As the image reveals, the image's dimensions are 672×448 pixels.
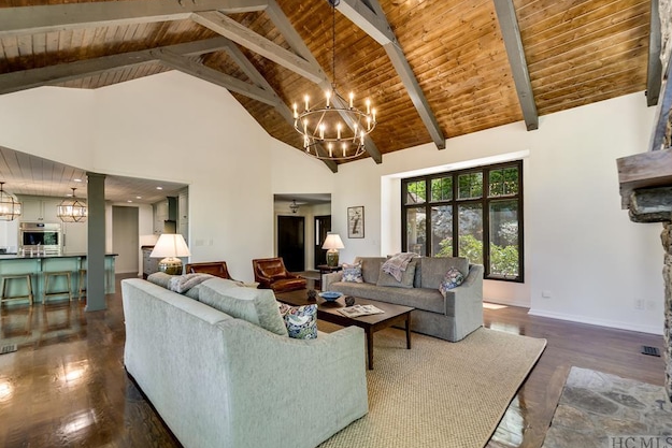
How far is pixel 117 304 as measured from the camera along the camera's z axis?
5399 millimetres

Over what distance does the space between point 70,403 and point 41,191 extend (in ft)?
25.6

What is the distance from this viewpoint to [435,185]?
659 centimetres

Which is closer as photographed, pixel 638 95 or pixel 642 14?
pixel 642 14

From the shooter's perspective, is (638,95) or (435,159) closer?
(638,95)

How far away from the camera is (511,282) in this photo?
5.47m

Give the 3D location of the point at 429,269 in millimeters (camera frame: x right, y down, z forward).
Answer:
(1366, 659, 4273)

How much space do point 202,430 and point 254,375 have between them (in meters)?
0.49

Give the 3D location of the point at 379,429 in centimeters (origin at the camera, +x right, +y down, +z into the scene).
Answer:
(29, 136, 194)

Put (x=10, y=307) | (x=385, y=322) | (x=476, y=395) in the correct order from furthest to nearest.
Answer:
(x=10, y=307), (x=385, y=322), (x=476, y=395)

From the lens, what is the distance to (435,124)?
18.0ft

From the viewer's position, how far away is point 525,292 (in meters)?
5.31

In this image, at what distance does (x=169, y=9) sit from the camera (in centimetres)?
340

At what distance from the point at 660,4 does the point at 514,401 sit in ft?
10.4

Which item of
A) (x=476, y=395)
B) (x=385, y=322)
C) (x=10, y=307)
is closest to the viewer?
(x=476, y=395)

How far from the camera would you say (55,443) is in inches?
71.6

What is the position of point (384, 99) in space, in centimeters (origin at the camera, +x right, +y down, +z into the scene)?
(90, -231, 544)

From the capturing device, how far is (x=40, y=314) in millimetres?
4780

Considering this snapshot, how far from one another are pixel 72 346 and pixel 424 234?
20.4ft

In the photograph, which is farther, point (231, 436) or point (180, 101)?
point (180, 101)

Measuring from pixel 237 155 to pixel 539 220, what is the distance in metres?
6.14

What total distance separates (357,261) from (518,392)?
3112mm

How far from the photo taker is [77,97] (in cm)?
477
